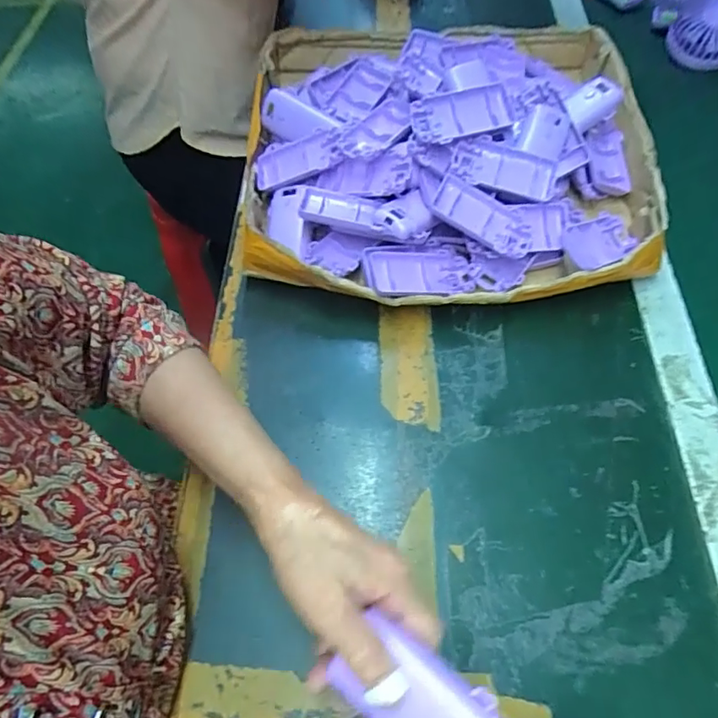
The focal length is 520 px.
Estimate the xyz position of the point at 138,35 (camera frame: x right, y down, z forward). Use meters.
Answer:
(-0.312, -0.458, 0.742)

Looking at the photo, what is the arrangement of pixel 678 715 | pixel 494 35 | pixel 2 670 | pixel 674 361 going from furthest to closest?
pixel 494 35
pixel 674 361
pixel 678 715
pixel 2 670

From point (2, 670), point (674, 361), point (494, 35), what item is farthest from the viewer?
point (494, 35)

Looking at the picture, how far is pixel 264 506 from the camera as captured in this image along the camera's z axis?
29.3 cm

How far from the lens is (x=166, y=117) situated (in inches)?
32.36

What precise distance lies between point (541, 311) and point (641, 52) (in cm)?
47.5

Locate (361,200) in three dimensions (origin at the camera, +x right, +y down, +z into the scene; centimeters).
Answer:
(0.2, -15.0, 49.6)

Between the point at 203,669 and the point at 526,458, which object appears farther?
the point at 526,458

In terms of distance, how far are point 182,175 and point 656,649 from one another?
34.66 inches

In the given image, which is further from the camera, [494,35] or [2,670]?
[494,35]

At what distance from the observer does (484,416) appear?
0.443m

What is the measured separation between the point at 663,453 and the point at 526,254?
0.202m

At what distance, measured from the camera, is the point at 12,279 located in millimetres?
267

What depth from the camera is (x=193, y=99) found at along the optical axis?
2.605 feet

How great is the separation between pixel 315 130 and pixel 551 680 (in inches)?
20.16

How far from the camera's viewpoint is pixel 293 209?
528 millimetres

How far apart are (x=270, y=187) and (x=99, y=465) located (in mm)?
341

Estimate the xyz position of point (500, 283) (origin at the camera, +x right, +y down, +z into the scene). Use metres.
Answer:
(0.132, -0.070, 0.487)

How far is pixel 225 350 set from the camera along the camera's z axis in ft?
1.587

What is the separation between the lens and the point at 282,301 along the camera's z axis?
0.510 m

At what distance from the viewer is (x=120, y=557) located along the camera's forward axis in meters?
0.270

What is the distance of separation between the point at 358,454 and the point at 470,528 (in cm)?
10.4

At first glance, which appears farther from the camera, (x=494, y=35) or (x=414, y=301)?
(x=494, y=35)
